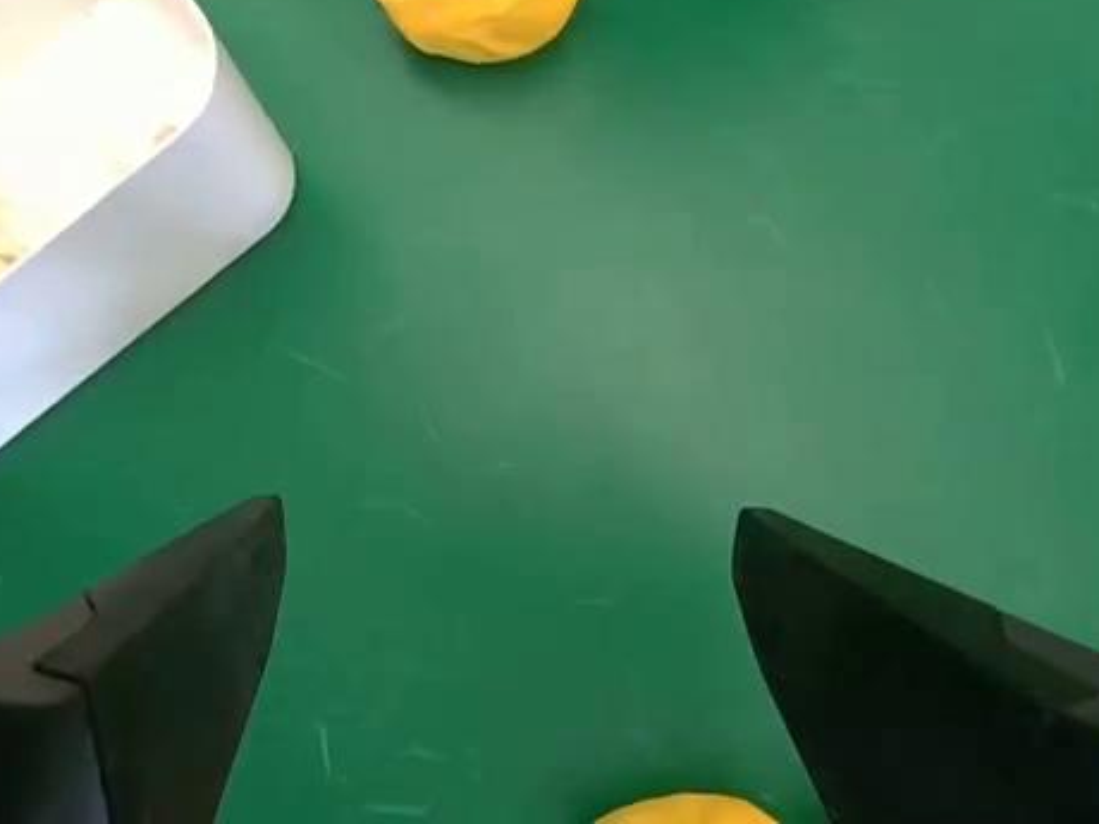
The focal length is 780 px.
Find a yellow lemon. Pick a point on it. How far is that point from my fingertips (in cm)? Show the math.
Where the fingertips would meet: at (521, 529), depth ≈ 10.9 cm
Yellow lemon: at (476, 13), depth ≈ 23.8 cm
Forward = object depth − fingertip depth = 23.8 − 10.9 = 12.9 cm
Right of the fingertips ≈ -0.1 cm
Down from the fingertips ≈ -13.7 cm
Total distance = √(forward² + right² + down²) = √(12.9² + (-0.1)² + (-13.7)²) = 18.8 cm
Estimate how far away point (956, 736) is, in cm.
6.7
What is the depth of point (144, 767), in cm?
6.6
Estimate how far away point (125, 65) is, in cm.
29.7
